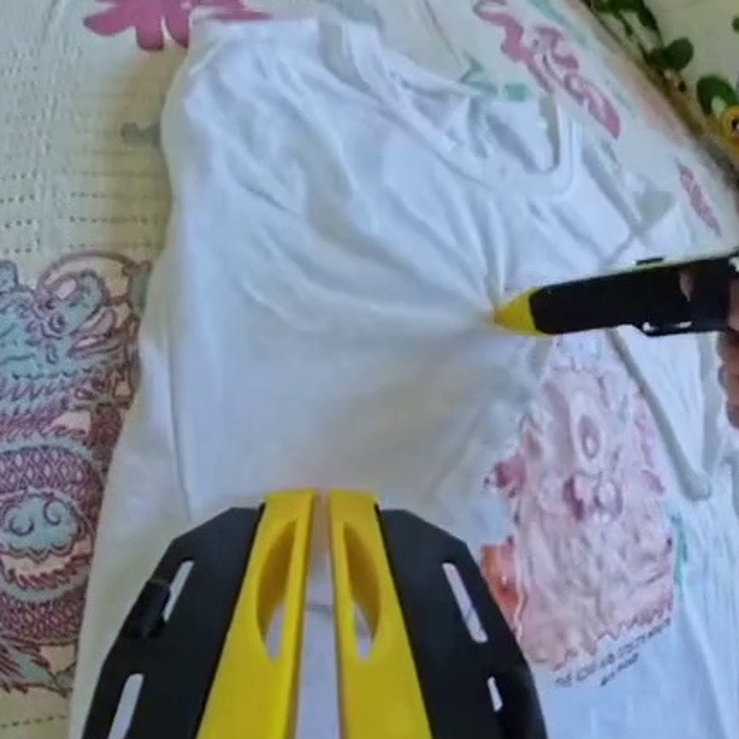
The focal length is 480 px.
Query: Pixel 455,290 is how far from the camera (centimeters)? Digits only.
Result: 27.3
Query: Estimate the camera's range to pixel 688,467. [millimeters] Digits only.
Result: 343
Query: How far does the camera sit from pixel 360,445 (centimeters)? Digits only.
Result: 21.3
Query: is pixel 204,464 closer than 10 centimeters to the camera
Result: No.
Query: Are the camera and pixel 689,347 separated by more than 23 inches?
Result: No.
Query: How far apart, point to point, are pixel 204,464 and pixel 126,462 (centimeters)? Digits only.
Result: 3.1
